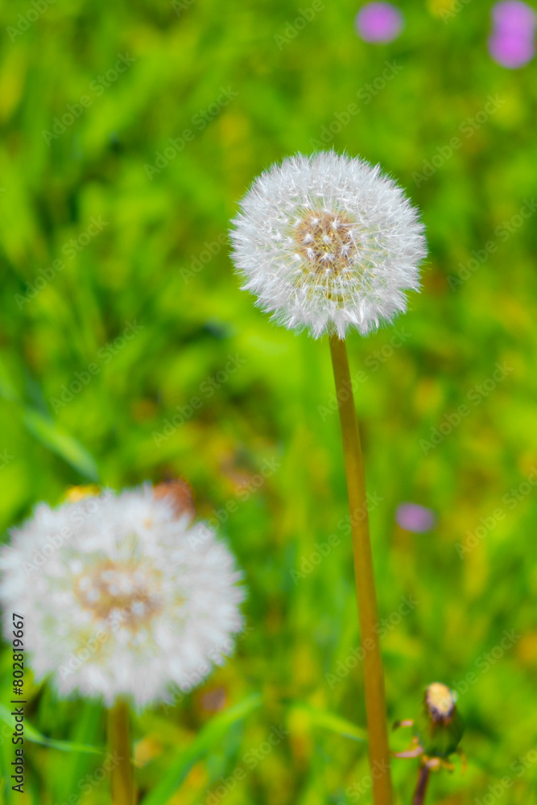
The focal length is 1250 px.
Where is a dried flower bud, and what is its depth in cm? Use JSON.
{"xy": [439, 721], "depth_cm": 29.5}
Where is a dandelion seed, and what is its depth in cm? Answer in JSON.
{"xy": [328, 245], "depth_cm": 28.3}
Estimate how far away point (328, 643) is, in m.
0.414
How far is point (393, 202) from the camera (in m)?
0.289
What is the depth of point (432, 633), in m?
0.424
